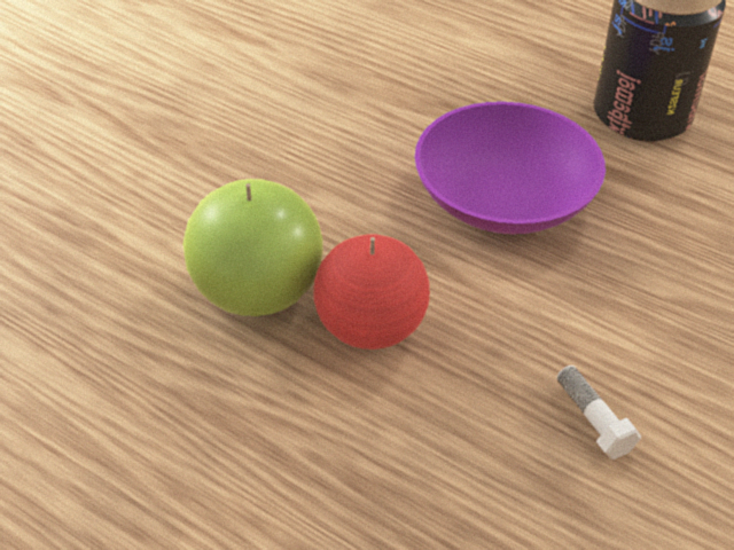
Operator: i need the depth for the bolt @ (599,415)
Robot: Looks like 53.4cm.
Operator: What depth would a depth sensor at the camera report for the bowl @ (509,166)?
Robot: That's 68.1cm.
Operator: Which is the closer of the two, pixel (676,6) or pixel (190,457)?
Robot: pixel (190,457)
Operator: What depth would a depth sensor at the camera report for pixel (478,122)?
Robot: It's roughly 68.6cm from the lens.
Operator: How much is the distance from the bowl @ (509,166) to the bolt @ (599,415)?
Robot: That's roughly 20.3cm.
Operator: Which is further into the scene, pixel (387,296) or pixel (289,122)?
Robot: Pixel (289,122) is deeper.
Operator: Compare the depth of pixel (549,427) and pixel (642,42). Which is farther?
Robot: Pixel (642,42) is the farther one.
Operator: Now find how far pixel (387,296) is from pixel (676,6).
Robot: approx 25.4cm
